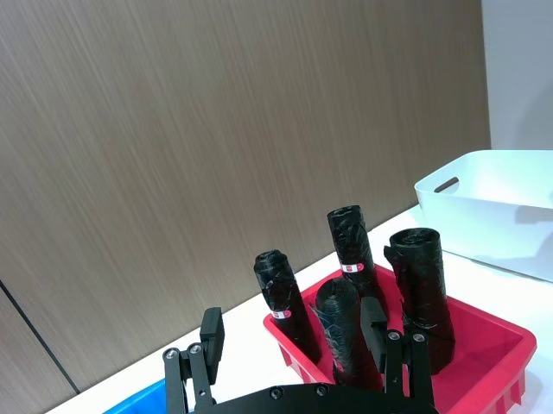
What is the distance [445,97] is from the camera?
2.470 ft

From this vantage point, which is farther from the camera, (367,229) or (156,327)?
(367,229)

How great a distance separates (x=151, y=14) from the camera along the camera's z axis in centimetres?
47.0

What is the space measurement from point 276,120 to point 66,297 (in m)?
0.423

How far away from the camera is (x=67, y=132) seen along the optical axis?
45.2 cm

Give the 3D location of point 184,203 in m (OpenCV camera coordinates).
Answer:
(-0.148, 0.002, 0.539)

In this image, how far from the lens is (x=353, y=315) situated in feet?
0.939

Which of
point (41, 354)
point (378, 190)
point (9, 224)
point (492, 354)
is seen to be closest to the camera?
point (492, 354)

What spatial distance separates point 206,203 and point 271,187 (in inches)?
4.71

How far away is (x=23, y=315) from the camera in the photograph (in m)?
0.469

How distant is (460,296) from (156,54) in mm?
548

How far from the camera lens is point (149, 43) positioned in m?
0.476

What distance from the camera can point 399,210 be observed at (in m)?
0.756

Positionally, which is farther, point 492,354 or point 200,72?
point 200,72

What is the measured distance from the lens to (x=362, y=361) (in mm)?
300

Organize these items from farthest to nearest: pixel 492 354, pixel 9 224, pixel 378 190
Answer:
pixel 378 190 → pixel 9 224 → pixel 492 354

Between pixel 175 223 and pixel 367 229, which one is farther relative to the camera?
pixel 367 229

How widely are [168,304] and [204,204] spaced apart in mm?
175

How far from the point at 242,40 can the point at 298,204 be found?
29.5 cm

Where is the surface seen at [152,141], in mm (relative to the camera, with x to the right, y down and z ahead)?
(-185, -89, 502)

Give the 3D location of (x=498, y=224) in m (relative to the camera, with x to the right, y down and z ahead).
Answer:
(0.302, 0.031, 0.463)

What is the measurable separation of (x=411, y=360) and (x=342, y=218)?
0.291 meters

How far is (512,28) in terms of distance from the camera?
712mm
